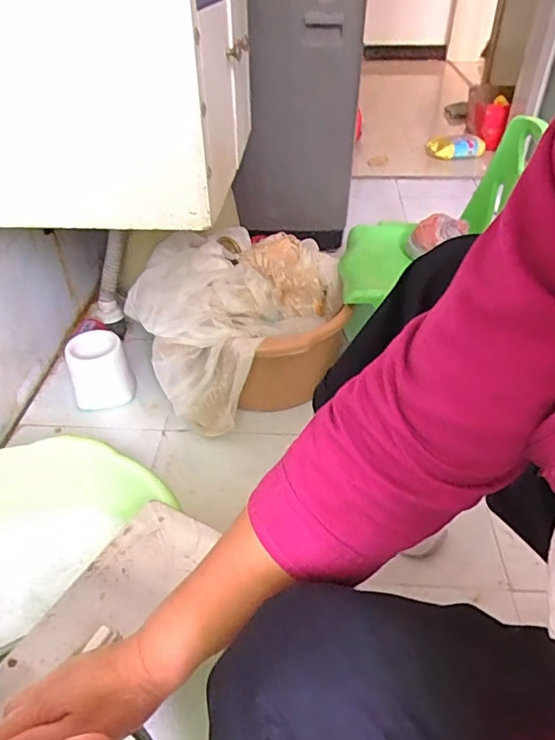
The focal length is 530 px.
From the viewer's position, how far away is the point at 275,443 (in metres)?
1.01

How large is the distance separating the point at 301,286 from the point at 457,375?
28.84 inches

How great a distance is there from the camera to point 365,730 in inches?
9.45

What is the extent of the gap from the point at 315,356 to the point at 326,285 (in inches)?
6.18

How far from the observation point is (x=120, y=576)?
0.60 m

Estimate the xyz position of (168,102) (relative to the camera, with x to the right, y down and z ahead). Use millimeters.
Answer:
(-211, -516, 1016)

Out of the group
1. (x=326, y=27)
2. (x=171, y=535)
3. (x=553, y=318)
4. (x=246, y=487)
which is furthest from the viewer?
(x=326, y=27)

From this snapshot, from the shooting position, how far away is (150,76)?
0.91 meters

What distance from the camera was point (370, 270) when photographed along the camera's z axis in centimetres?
100.5

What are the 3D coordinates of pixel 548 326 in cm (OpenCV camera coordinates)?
(12.1, -2.0, 23.5)

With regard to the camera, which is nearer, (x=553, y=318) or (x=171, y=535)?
(x=553, y=318)

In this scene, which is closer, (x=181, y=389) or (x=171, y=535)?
(x=171, y=535)

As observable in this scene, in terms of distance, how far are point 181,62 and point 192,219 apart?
1.130 feet

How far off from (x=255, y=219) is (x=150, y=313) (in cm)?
58.1

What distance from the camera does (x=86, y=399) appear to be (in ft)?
3.59

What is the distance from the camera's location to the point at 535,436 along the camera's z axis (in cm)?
27.2

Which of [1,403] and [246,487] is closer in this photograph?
[246,487]

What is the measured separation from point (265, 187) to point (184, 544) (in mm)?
986

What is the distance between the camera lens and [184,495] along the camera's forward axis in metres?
0.91

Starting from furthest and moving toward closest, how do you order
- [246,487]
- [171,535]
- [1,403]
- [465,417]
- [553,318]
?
[1,403] → [246,487] → [171,535] → [465,417] → [553,318]

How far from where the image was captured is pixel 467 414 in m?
0.28

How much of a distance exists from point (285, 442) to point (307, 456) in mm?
690

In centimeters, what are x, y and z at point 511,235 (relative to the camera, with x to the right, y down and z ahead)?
(10.7, -6.1, 24.2)
